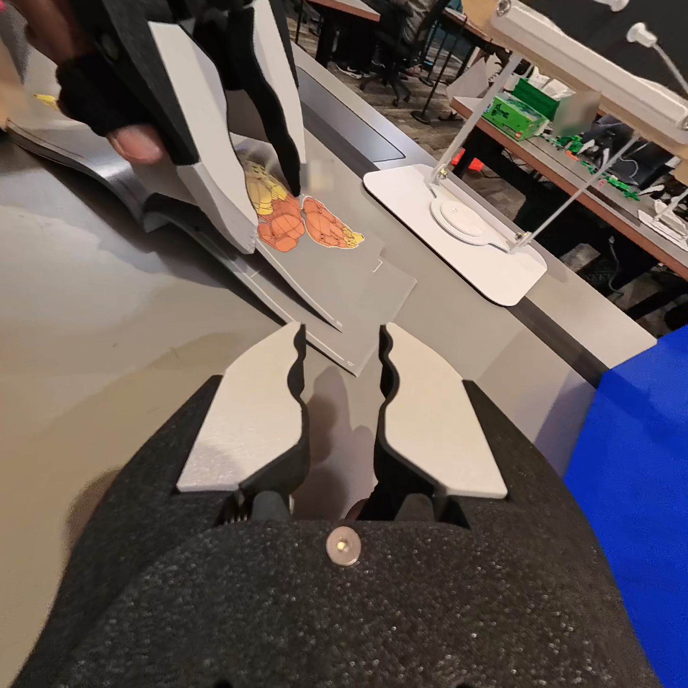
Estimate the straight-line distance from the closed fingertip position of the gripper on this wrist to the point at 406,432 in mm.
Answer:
77

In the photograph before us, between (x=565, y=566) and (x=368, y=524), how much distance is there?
3.6 centimetres

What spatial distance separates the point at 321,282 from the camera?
21.4 cm

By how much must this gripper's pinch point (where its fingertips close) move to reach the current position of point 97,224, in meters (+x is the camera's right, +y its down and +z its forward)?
(-0.164, -0.071, 0.047)

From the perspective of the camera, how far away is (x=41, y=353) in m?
0.14

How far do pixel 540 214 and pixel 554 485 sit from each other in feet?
6.67

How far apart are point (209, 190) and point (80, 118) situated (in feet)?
0.17

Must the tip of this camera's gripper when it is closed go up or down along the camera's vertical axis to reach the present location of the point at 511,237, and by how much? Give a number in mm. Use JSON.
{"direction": "up", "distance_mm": 135}

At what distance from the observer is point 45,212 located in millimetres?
184

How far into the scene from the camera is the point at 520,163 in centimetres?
147.6

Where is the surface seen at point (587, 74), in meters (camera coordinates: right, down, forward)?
(0.213, -0.236, 0.252)

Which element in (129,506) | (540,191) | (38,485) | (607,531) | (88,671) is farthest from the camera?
(540,191)

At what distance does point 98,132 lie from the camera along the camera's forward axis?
4.68 inches

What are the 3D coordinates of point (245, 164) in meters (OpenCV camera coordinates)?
(-0.070, -0.127, 0.205)

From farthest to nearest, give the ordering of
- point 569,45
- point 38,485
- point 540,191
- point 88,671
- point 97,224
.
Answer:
point 540,191, point 569,45, point 97,224, point 38,485, point 88,671

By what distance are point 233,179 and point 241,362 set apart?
9.6cm

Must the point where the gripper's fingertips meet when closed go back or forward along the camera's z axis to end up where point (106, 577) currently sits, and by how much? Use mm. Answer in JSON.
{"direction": "back", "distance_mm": 96}

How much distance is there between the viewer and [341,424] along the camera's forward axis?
0.17 meters

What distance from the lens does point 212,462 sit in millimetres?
67

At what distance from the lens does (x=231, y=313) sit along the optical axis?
190 millimetres

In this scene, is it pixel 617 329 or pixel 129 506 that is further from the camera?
pixel 617 329

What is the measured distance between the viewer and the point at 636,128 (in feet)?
0.84

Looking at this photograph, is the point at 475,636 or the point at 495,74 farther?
the point at 495,74

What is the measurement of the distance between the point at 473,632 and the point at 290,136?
217mm

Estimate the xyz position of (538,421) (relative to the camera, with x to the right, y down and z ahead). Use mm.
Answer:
(154, 61, 228)

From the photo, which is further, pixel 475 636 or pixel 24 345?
pixel 24 345

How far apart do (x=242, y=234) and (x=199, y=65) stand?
6.7cm
